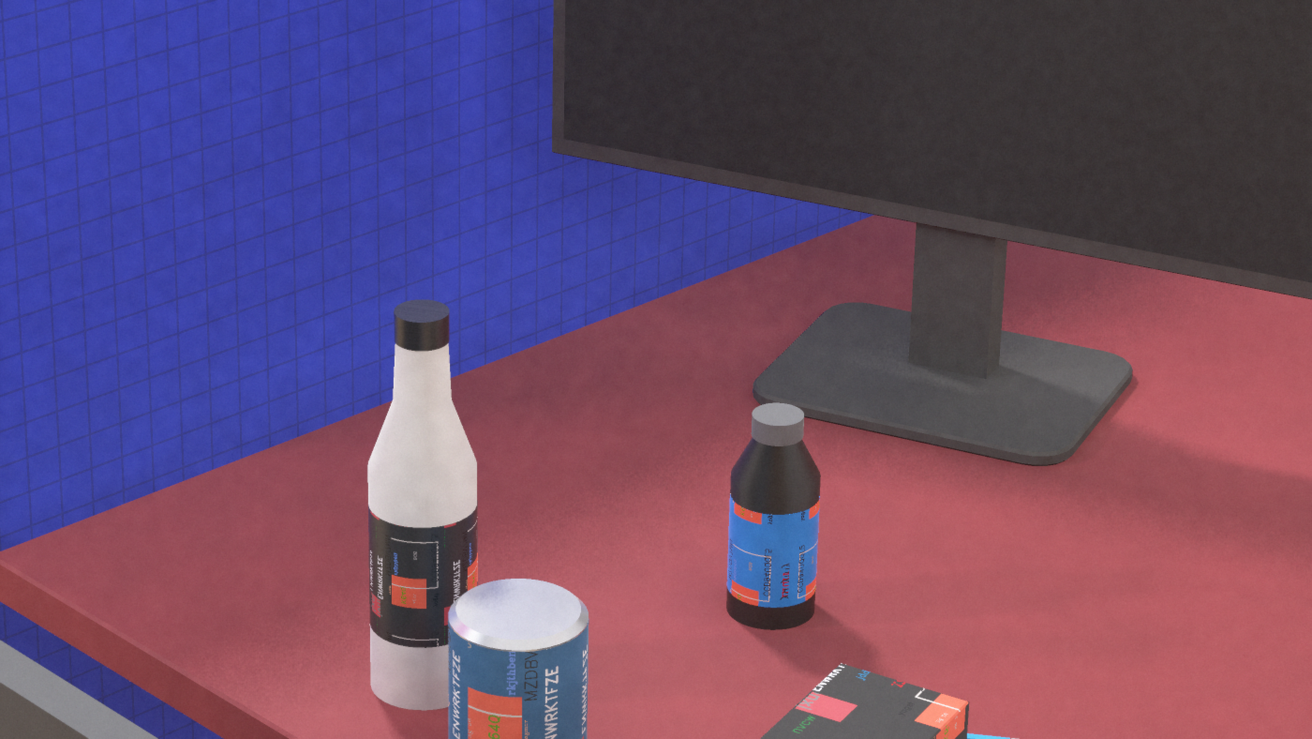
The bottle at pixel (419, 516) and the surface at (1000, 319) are 57 cm apart.
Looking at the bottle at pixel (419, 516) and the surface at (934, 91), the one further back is the surface at (934, 91).
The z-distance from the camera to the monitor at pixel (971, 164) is 239 cm.
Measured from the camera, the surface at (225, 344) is 246 cm away.
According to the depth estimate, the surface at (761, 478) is 214 cm from the camera.
